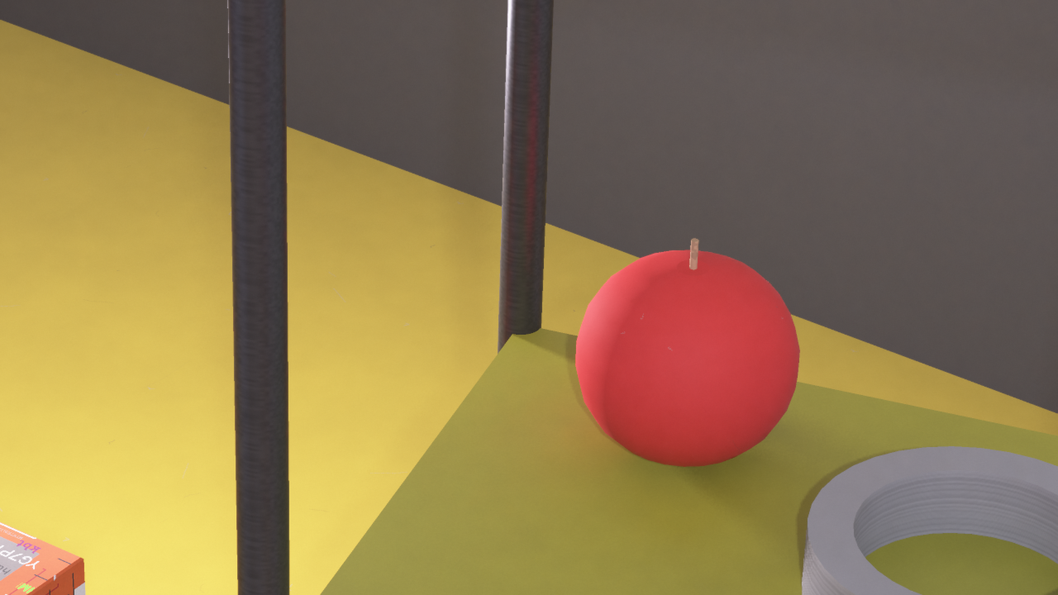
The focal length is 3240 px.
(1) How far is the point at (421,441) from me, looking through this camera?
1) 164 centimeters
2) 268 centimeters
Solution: 1
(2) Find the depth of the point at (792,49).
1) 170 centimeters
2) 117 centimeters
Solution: 1
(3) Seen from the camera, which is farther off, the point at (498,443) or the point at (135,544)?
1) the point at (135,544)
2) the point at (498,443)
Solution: 1
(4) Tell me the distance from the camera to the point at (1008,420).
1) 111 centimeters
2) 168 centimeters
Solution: 2
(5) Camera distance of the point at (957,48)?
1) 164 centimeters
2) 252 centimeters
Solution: 1
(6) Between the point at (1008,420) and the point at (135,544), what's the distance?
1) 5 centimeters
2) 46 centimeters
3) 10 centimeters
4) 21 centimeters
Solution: 2
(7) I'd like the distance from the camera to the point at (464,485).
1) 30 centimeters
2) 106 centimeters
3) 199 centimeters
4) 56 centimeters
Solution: 2
